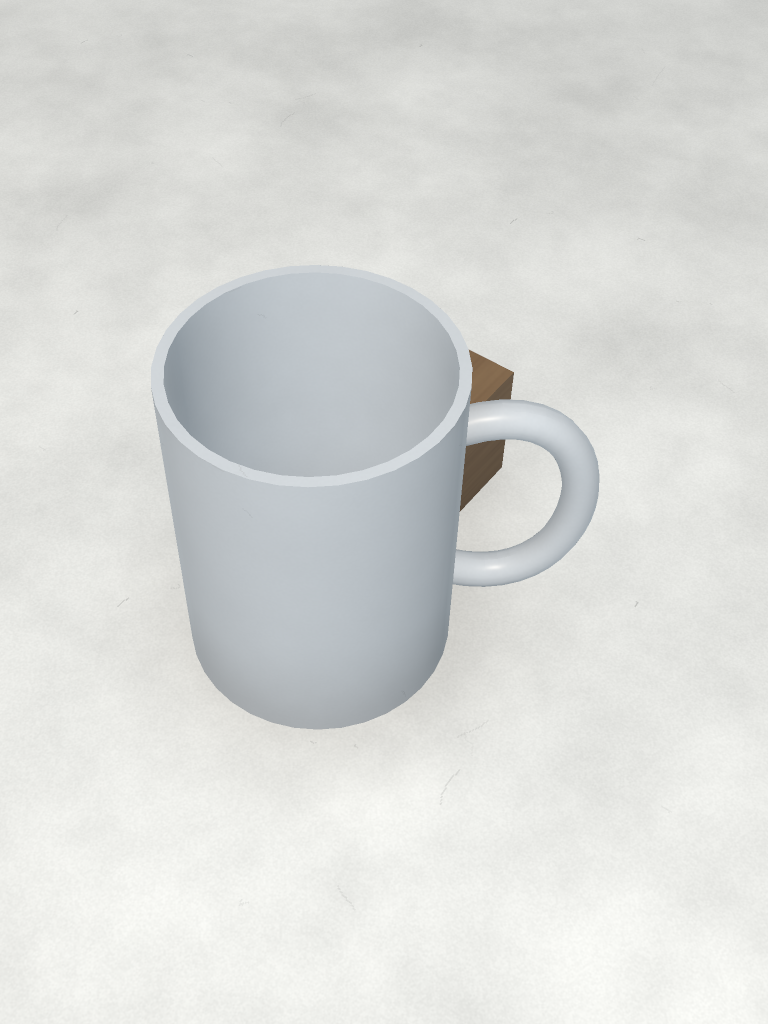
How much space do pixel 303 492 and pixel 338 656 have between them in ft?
0.213

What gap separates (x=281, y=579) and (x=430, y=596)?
47 millimetres

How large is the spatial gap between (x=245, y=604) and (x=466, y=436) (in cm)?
6.9

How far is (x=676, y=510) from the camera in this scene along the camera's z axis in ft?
1.362

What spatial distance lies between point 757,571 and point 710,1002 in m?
0.137

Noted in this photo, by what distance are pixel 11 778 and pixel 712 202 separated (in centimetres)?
35.1

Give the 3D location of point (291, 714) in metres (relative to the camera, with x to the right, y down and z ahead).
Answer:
(-0.025, 0.056, 0.356)

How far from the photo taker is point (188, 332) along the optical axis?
0.320m

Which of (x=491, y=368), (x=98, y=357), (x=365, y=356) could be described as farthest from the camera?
(x=98, y=357)

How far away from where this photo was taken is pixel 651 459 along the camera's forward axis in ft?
1.409

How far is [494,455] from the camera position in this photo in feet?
1.360

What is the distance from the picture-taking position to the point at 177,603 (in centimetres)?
38.8

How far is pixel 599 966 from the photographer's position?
12.54 inches

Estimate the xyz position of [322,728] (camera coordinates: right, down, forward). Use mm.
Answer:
(-17, 60, 360)

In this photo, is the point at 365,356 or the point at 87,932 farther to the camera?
the point at 365,356

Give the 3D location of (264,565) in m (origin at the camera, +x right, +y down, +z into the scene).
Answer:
(-0.028, 0.013, 0.307)

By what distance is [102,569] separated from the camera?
39.6cm

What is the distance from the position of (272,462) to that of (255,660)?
67 mm

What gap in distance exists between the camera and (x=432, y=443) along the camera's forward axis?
0.959ft

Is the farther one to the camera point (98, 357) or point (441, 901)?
point (98, 357)

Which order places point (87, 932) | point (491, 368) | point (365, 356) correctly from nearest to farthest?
point (87, 932) → point (365, 356) → point (491, 368)

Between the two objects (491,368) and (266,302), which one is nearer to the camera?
(266,302)

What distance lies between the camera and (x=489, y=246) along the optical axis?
50.1cm
